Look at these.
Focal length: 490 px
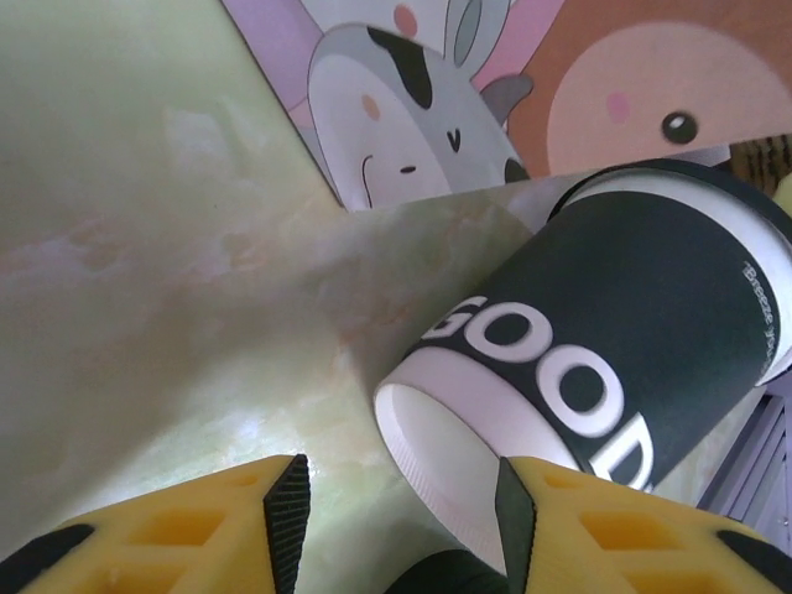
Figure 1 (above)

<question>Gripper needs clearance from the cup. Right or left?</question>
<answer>left</answer>
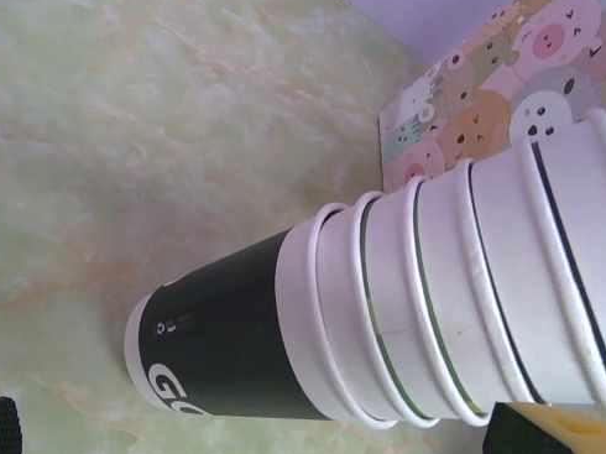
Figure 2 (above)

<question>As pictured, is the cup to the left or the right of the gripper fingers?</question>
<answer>right</answer>
